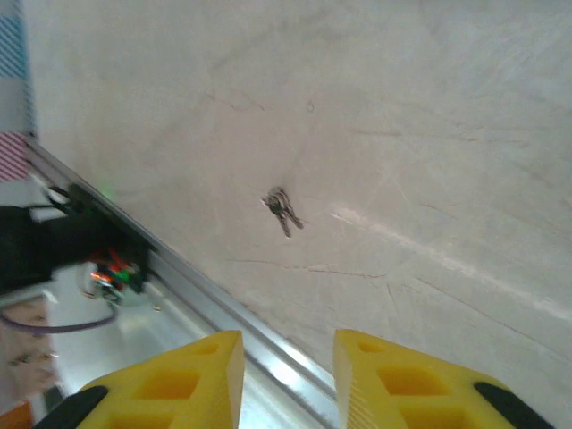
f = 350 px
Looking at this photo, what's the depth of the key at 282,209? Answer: 9.2 in
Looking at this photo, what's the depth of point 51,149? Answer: 20.4 in
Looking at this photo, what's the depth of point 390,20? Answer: 6.4 in
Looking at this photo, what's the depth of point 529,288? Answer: 5.8 in
